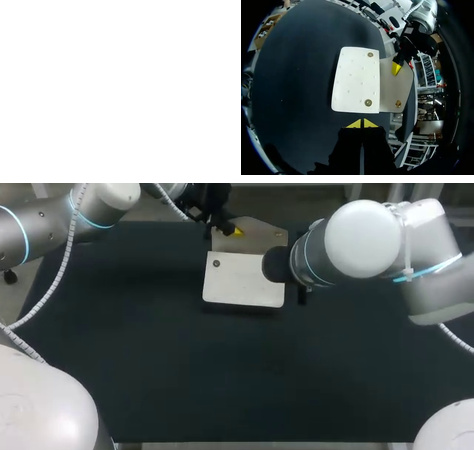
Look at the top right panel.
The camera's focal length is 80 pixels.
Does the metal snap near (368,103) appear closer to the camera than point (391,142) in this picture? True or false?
true
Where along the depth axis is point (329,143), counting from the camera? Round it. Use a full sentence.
The range from the camera to point (329,143) is 20 cm.
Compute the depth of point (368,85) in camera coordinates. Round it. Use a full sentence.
Point (368,85) sits 20 cm from the camera.
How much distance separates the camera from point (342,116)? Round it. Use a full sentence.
Seen from the camera, point (342,116) lies at a depth of 25 cm.
